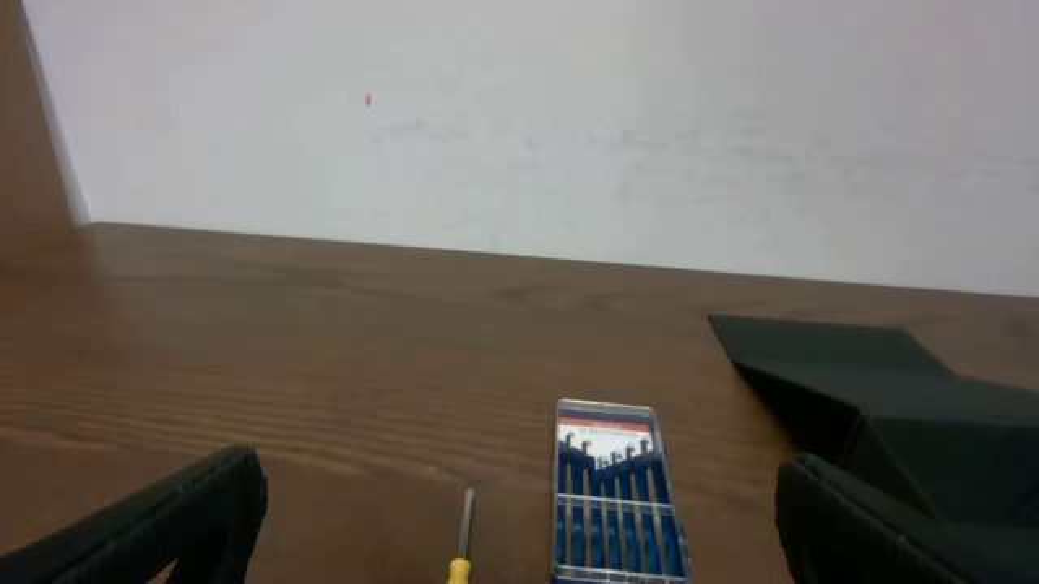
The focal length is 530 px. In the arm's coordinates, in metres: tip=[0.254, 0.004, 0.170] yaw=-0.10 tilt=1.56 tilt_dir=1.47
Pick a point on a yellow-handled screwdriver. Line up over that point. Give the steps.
Yellow-handled screwdriver: at (463, 557)
Spot straight below the gripper: below the image
Error right in the image ≈ -0.020 m
Error up in the image ≈ 0.116 m
Image right, in the arm's axes = (cos(yaw), sin(yaw)) = (cos(-0.10), sin(-0.10)) = (0.995, -0.100)
Image up, in the arm's axes = (-sin(yaw), cos(yaw)) = (0.100, 0.995)
Move = error right × image right + error up × image up = -0.020 × (0.995, -0.100) + 0.116 × (0.100, 0.995) = (-0.008, 0.117) m
Target = tip + move = (0.254, 0.004) + (-0.008, 0.117) = (0.246, 0.121) m
Length of the move = √((-0.008)² + 0.117²) = 0.117 m
Lined up to begin with (within 0.02 m)? 0.117 ≥ 0.02, so no
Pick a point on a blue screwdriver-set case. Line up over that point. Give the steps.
Blue screwdriver-set case: at (619, 537)
Spot straight below the gripper: below the image
Error right in the image ≈ 0.062 m
Error up in the image ≈ 0.121 m
Image right, in the arm's axes = (cos(yaw), sin(yaw)) = (cos(-0.10), sin(-0.10)) = (0.995, -0.100)
Image up, in the arm's axes = (-sin(yaw), cos(yaw)) = (0.100, 0.995)
Move = error right × image right + error up × image up = 0.062 × (0.995, -0.100) + 0.121 × (0.100, 0.995) = (0.074, 0.114) m
Target = tip + move = (0.254, 0.004) + (0.074, 0.114) = (0.328, 0.118) m
Length of the move = √(0.074² + 0.114²) = 0.136 m
Lined up to begin with (within 0.02 m)? 0.136 ≥ 0.02, so no
